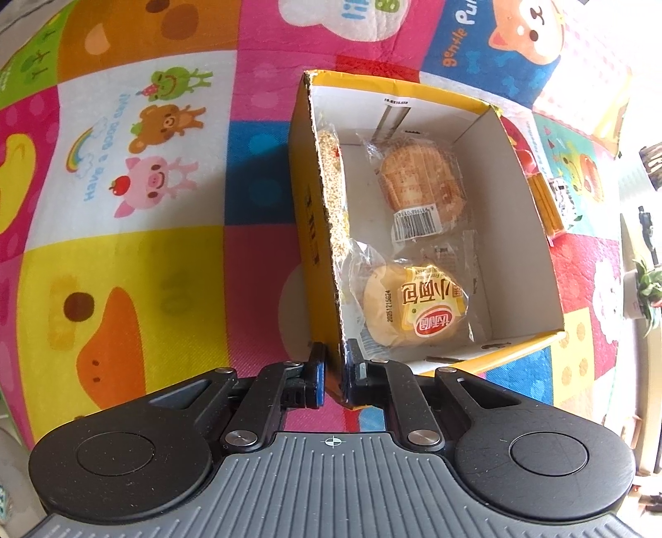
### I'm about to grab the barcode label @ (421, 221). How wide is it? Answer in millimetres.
Roughly 21 millimetres.

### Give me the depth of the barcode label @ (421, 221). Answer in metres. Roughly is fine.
That's 0.21 metres.

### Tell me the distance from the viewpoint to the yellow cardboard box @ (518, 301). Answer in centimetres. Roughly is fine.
19 centimetres from the camera.

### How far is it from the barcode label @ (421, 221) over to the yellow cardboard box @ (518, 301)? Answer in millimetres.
Somewhere around 92 millimetres.

